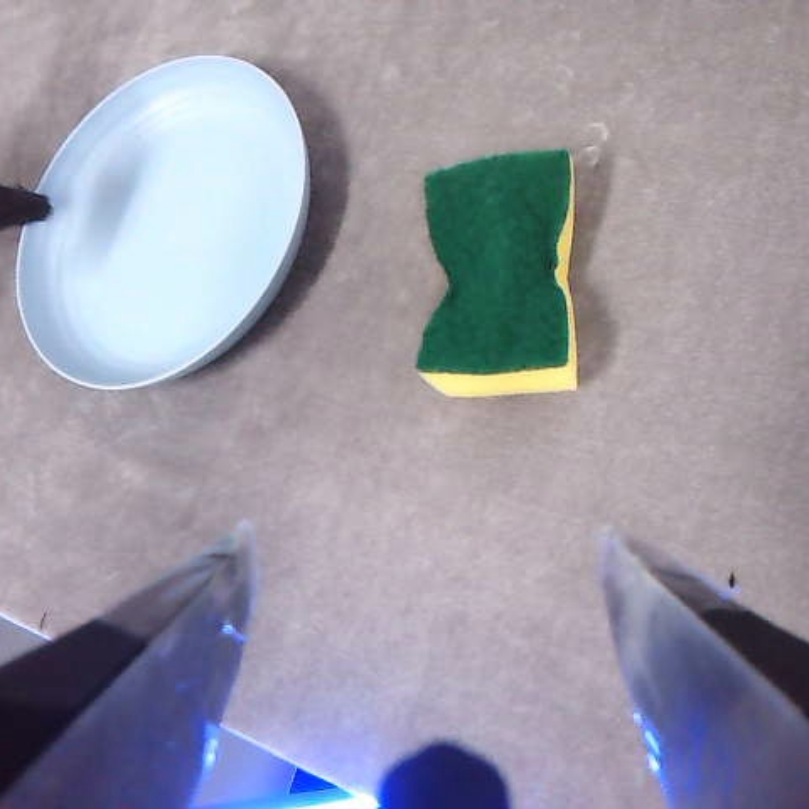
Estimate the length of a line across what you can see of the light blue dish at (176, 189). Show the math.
True size ≈ 19.7 cm
Edge pixels: (64, 375), (264, 75)
Size in the image = sqrt((264 - 64)^2 + (375 - 75)^2) = 361 px
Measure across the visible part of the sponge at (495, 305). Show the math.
True size ≈ 10.4 cm
Edge pixels: (493, 157), (497, 394)
Size in the image = sqrt((497 - 493)^2 + (394 - 157)^2) = 237 px
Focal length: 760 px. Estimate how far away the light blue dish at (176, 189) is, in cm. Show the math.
Distance = focal length * true size / size in the image = 760 * 19.7 / 361 = 41.5 cm
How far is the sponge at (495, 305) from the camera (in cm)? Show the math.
Distance = focal length * true size / size in the image = 760 * 10.4 / 237 = 33.4 cm
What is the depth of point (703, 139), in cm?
33.5
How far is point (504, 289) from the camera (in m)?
0.32
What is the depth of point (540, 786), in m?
0.29
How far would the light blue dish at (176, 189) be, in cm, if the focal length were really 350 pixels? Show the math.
Distance = focal length * true size / size in the image = 350 * 19.7 / 361 = 19.1 cm
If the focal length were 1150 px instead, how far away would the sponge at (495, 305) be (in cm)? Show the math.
Distance = focal length * true size / size in the image = 1150 * 10.4 / 237 = 50.5 cm
